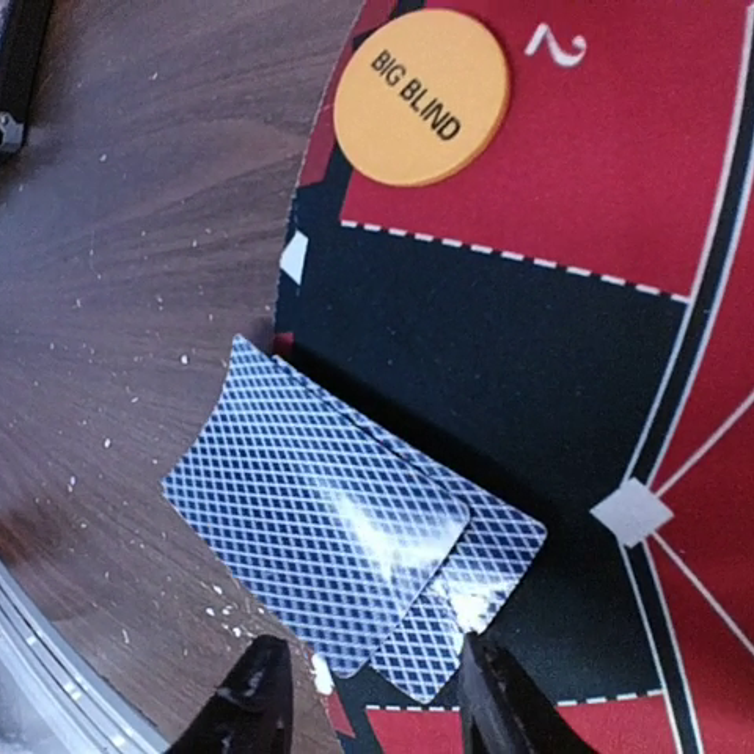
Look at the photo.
To point the jaws dead-on at the flat orange disc at 421,98, how much should they move horizontally and vertically in the tool frame? Right 1.2 cm; up 10.1 cm
find the forward offset of the flat orange disc at 421,98 from the fingertips along the gripper's pointing direction Roughly 7.1 cm
